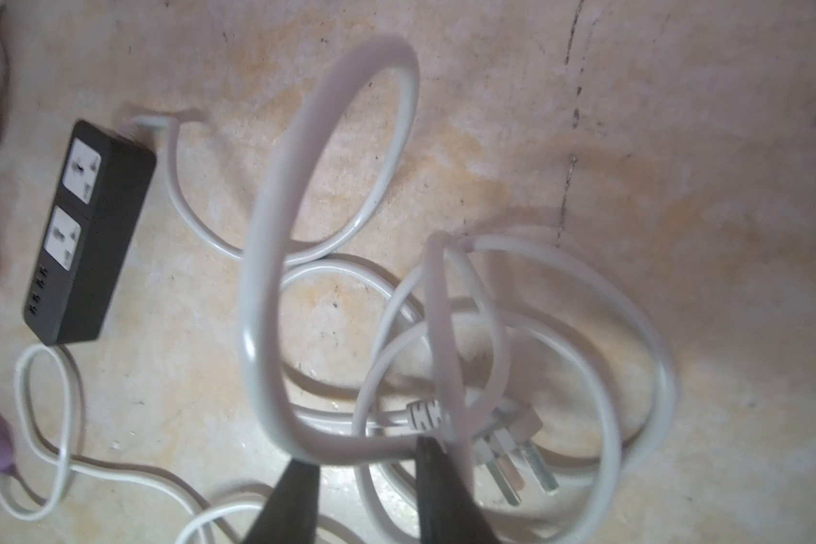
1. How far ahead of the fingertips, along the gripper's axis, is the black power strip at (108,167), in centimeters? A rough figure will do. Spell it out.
seventeen centimetres
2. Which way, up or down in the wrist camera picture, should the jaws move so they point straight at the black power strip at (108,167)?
up
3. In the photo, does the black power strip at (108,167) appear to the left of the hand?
yes
